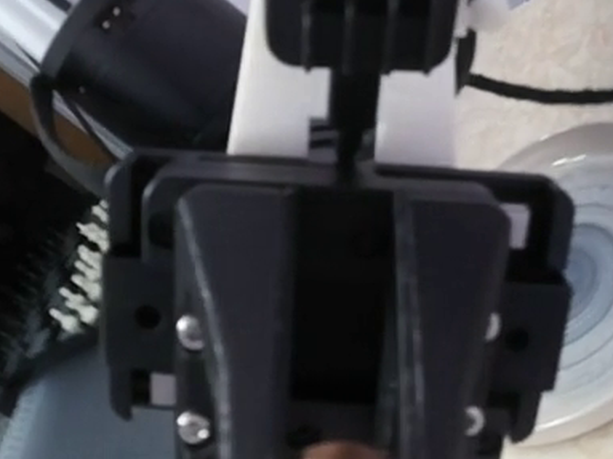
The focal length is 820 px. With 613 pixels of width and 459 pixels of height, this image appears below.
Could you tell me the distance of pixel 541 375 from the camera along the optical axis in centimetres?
17.9

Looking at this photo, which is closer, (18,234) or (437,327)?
(437,327)

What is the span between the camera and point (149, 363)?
0.176 m

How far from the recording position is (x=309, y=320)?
14.2 cm

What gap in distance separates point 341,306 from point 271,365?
0.96 inches

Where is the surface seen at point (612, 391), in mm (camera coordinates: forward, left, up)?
(354, -137, -74)

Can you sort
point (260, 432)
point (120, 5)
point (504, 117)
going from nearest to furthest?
1. point (260, 432)
2. point (120, 5)
3. point (504, 117)

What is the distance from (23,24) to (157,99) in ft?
0.301

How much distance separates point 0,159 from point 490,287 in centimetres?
349.4

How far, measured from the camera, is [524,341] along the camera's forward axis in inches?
7.05

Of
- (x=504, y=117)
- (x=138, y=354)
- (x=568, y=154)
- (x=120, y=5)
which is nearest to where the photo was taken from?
(x=138, y=354)

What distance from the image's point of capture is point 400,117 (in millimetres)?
190

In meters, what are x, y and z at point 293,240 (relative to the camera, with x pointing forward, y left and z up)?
(0.141, 0.002, -0.002)

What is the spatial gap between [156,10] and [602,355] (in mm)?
262

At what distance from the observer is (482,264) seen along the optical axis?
139mm

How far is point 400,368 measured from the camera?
0.399 feet

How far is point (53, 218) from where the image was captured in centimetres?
349.5

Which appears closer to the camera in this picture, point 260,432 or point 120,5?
point 260,432

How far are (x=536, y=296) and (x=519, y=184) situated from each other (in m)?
0.025

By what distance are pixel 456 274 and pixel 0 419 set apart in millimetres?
810

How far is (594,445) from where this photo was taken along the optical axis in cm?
35.6

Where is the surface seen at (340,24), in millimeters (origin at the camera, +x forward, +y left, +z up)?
(145, -6, 37)

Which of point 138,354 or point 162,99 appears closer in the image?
point 138,354
